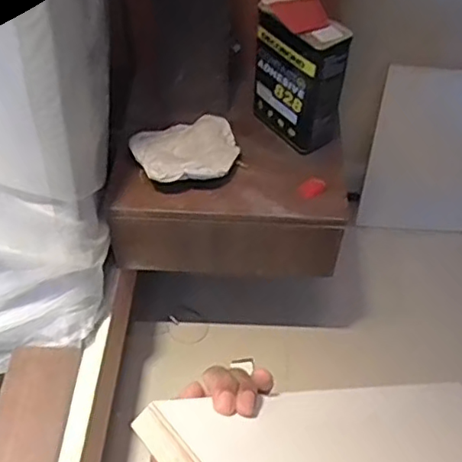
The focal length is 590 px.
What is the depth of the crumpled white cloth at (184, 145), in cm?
109.0
